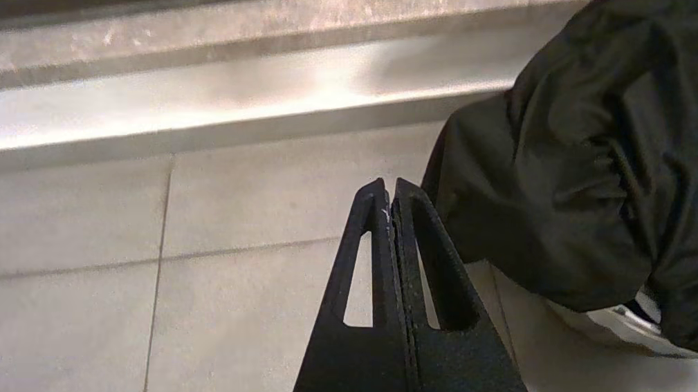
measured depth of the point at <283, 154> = 92 cm.
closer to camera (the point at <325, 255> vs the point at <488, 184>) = The point at <488, 184>.
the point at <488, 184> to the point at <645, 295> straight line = 18 cm.
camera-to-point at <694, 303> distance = 39 cm.
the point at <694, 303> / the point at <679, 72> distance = 23 cm.
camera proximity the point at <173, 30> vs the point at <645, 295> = The point at <645, 295>.
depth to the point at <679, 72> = 46 cm.
